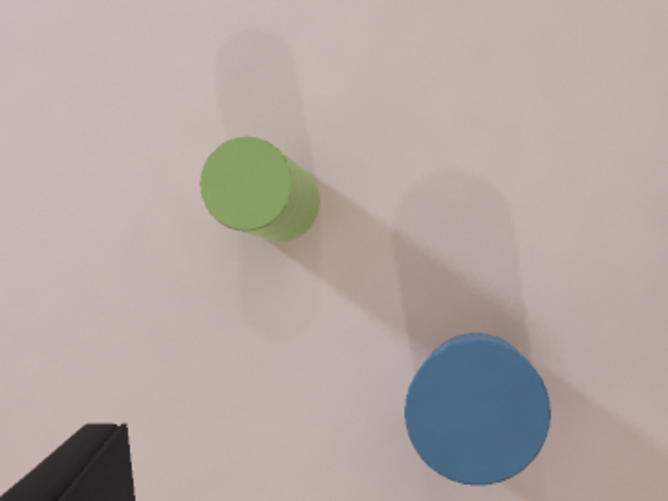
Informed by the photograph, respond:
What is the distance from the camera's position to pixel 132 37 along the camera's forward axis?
0.357 metres

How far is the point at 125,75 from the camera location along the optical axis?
0.357 meters

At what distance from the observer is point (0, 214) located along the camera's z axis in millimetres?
363

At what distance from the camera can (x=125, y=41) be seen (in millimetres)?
358

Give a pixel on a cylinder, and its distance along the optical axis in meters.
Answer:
(476, 410), 0.257 meters

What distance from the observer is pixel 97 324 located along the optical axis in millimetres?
352
